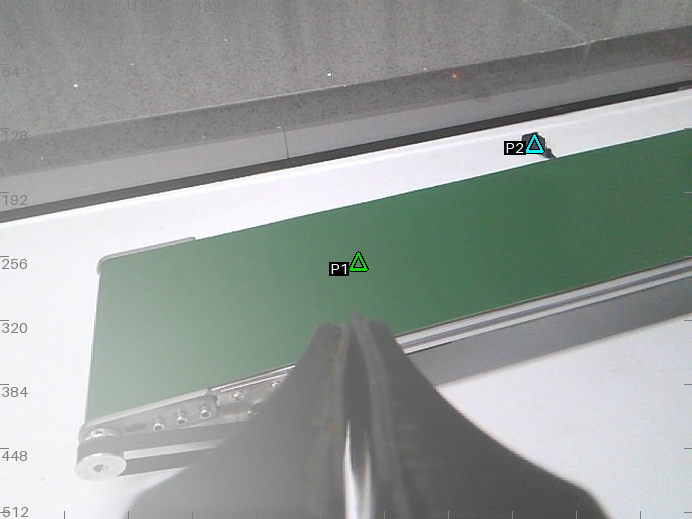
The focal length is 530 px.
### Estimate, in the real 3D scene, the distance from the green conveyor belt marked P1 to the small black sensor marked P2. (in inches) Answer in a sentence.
My estimate is 13 inches.

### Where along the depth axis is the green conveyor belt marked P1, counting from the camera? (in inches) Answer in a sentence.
It's about 16 inches away.

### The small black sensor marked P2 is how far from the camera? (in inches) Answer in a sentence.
It's roughly 25 inches from the lens.

